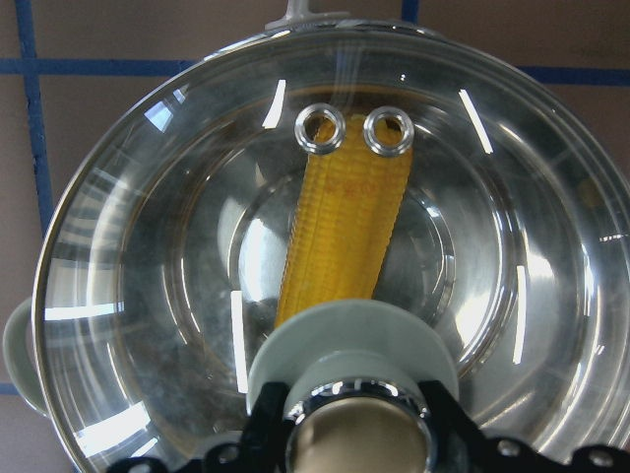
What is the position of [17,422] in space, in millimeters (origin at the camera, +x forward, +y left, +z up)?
(358, 241, -150)

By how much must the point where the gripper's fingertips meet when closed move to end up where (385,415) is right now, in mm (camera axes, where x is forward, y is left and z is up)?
(-37, -7, 11)

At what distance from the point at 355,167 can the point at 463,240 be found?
0.098m

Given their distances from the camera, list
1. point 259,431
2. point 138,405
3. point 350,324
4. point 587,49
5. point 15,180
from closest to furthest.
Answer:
1. point 259,431
2. point 350,324
3. point 138,405
4. point 587,49
5. point 15,180

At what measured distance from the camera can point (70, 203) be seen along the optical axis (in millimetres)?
160

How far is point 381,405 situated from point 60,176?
0.278m

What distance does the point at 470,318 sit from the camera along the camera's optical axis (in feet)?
0.898

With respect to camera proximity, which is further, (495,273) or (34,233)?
(34,233)

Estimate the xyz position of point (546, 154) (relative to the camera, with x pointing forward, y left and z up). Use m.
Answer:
(0.175, -0.087, 0.030)

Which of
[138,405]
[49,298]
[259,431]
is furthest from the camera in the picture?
[138,405]

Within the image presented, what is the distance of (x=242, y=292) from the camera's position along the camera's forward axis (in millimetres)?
279

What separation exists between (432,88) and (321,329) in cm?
10.0

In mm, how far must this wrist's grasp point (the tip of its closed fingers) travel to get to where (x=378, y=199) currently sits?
92

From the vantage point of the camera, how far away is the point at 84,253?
174 millimetres

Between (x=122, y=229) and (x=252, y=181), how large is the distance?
0.084m

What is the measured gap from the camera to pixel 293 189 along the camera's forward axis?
0.870ft

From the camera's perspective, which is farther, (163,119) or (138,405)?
(138,405)

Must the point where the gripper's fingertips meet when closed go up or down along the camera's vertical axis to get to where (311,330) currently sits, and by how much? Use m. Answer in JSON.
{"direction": "up", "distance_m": 0.029}

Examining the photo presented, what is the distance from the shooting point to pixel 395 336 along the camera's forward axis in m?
0.145

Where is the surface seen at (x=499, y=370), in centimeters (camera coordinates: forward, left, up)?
(26.1, -10.3, -7.8)

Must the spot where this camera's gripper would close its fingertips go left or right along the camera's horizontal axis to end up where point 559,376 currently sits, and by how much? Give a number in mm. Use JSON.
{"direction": "right", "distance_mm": 101}

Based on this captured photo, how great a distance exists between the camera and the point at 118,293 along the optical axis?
195mm

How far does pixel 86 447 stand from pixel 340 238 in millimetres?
138

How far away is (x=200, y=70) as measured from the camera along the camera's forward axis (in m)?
0.157

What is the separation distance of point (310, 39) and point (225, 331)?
6.97 inches

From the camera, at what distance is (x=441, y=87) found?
0.172m
